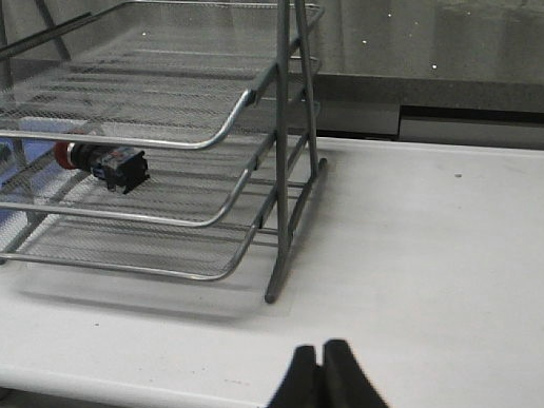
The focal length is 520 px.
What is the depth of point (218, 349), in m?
0.434
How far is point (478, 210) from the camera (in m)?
0.601
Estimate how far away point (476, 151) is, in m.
0.720
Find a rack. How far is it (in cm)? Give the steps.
Location: (200, 84)
Opposite edges: (13, 151), (316, 151)
Size in the image = 316 - 13 = 303 px
Real size: about 31.5 cm
Depth = focal length * real size / size in the image = 520 * 31.5 / 303 = 54.1 cm
